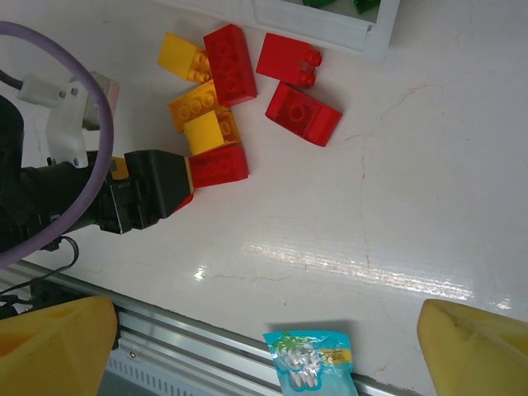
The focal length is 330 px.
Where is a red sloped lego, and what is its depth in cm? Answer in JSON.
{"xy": [226, 47], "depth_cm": 28.7}
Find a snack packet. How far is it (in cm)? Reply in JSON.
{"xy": [312, 360], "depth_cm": 31.6}
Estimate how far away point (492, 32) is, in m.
0.22
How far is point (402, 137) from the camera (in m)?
0.26
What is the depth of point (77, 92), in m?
0.25
